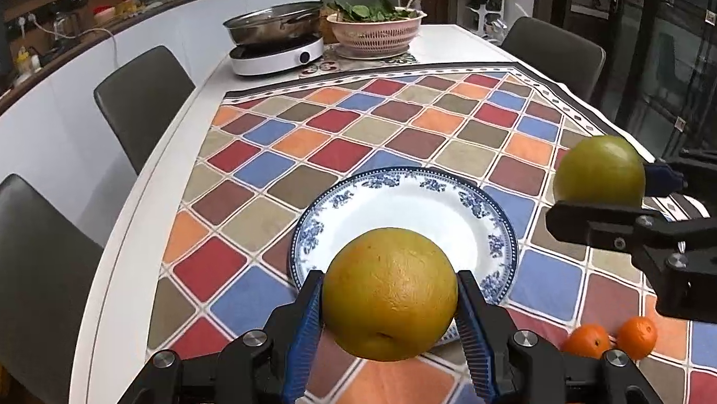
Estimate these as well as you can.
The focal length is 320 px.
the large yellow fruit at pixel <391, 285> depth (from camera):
92 mm
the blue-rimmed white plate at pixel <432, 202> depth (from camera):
355 mm
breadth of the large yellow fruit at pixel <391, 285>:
44 mm
